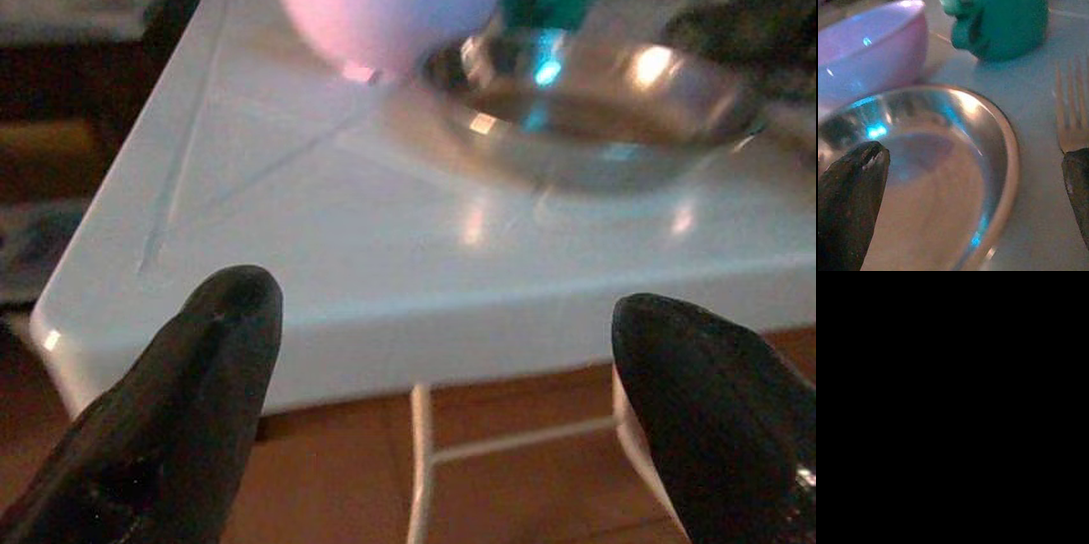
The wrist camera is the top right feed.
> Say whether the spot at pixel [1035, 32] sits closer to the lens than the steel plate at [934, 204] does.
No
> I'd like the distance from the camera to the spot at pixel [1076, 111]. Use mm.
157 millimetres
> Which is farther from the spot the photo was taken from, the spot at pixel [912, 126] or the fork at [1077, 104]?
The spot at pixel [912, 126]
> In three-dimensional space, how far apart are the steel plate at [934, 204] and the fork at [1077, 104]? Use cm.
10.2 centimetres
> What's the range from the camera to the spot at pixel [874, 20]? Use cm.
29.3 centimetres
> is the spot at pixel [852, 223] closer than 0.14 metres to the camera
Yes
